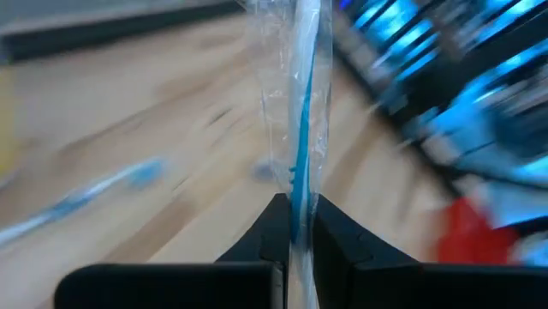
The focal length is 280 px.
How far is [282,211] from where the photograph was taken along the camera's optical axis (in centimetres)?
8.6

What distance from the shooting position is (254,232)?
0.233 feet

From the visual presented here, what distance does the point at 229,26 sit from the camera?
47.1 centimetres

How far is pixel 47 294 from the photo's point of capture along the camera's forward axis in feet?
0.682

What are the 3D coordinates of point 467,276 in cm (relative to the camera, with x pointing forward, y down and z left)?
(3.4, 1.5, -2.4)

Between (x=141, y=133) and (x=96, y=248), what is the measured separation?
0.125m

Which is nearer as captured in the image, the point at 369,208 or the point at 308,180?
the point at 308,180

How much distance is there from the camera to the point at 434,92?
22.33 inches

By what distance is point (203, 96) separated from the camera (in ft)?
1.229

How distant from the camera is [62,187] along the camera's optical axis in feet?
0.794

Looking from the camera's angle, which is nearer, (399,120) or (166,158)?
(166,158)

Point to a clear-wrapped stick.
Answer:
[298, 112]

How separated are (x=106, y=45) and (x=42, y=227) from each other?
0.218 metres

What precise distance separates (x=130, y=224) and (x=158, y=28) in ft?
0.888

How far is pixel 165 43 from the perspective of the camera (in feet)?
1.242

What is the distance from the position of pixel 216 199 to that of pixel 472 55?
543 millimetres

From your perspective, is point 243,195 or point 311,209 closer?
point 311,209

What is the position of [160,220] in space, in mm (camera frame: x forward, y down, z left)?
(276, 63, 115)
